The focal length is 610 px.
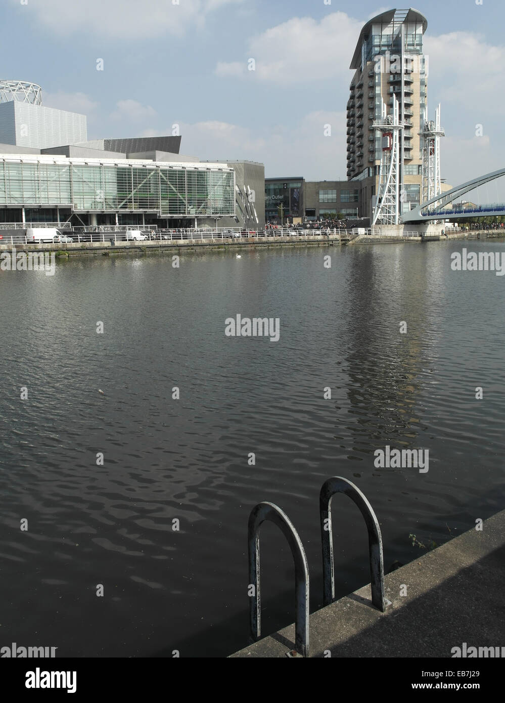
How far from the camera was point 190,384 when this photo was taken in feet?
49.6

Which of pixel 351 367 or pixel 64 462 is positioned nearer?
pixel 64 462

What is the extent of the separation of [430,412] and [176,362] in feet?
24.8

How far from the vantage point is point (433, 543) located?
762 cm

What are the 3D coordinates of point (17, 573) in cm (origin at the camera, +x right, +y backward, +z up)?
(-285, -743, -270)

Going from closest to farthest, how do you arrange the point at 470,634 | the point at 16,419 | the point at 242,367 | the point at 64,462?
1. the point at 470,634
2. the point at 64,462
3. the point at 16,419
4. the point at 242,367

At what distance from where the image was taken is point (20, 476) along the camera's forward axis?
1006 centimetres

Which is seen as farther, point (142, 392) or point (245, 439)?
point (142, 392)

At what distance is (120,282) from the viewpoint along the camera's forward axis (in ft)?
133

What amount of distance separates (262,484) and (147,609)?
3216mm

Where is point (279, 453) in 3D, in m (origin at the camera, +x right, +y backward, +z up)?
(0.48, -10.75, -1.80)

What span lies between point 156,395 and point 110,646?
330 inches

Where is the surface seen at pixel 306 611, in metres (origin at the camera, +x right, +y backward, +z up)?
(0.44, -5.04, -2.14)

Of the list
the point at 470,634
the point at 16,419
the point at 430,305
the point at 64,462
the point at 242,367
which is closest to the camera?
the point at 470,634

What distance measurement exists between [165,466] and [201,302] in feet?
66.5

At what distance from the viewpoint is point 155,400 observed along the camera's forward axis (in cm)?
1387

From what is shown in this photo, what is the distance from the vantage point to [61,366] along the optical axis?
55.8 feet

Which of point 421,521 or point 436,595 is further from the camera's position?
point 421,521

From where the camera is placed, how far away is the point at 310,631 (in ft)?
17.3

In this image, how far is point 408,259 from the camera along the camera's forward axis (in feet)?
204

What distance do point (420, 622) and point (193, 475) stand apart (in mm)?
5389
